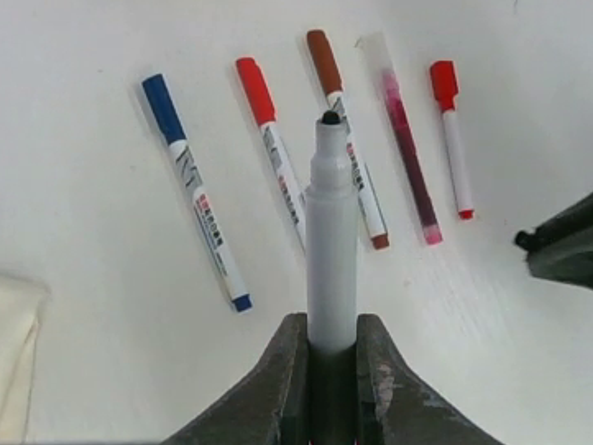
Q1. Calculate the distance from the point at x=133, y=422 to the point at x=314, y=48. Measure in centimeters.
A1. Close to 23.8 centimeters.

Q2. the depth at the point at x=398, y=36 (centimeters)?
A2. About 42.5 centimeters from the camera.

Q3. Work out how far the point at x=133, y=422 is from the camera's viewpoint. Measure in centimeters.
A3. 32.3 centimeters.

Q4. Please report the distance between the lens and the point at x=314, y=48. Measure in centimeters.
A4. 39.7 centimeters or so.

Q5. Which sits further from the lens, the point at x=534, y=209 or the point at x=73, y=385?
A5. The point at x=534, y=209 lies farther out.

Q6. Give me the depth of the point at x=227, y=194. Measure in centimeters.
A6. About 36.6 centimeters.

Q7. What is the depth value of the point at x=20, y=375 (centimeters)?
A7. Roughly 30.8 centimeters from the viewpoint.

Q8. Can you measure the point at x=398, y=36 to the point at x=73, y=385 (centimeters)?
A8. Around 29.0 centimeters, point to point.

